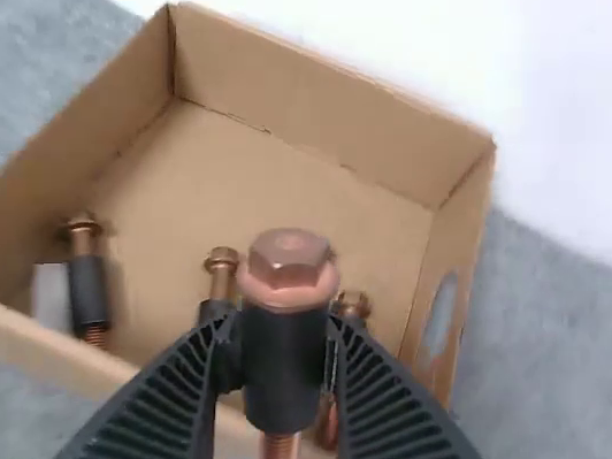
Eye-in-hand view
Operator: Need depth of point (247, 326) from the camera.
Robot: Somewhere near 112 millimeters.
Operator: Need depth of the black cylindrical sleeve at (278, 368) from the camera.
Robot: Somewhere near 114 millimeters.
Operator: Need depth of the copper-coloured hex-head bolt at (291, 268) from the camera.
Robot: Somewhere near 103 millimeters.
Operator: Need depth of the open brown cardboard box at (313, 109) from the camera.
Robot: Somewhere near 310 millimeters.
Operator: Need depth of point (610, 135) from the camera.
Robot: Somewhere near 295 millimeters.
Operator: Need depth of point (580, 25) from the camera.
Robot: Somewhere near 263 millimeters.
